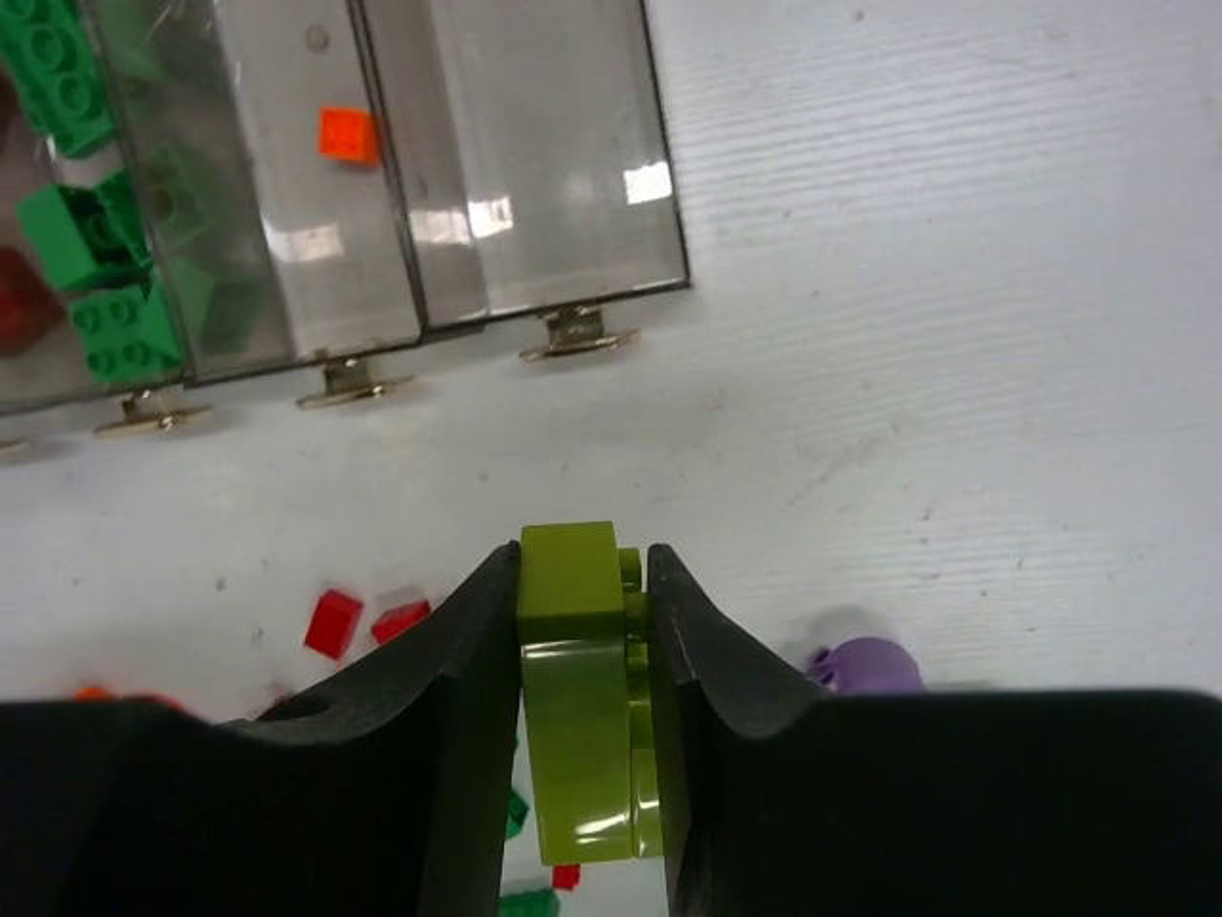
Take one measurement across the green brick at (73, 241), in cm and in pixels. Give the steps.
Physical size ≈ 2.7 cm
Opposite edges: (41, 261), (110, 220)
Size in the image = √((110 - 41)² + (261 - 220)²) = 80 px
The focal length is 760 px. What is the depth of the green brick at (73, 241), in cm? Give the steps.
Depth = focal length · physical size / size in the image = 760 · 2.7 / 80 = 25.6 cm
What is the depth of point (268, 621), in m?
0.32
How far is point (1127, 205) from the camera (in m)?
0.24
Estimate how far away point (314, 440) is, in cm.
29.9
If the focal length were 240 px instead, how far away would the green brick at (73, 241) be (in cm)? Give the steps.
Depth = focal length · physical size / size in the image = 240 · 2.7 / 80 = 8.1 cm
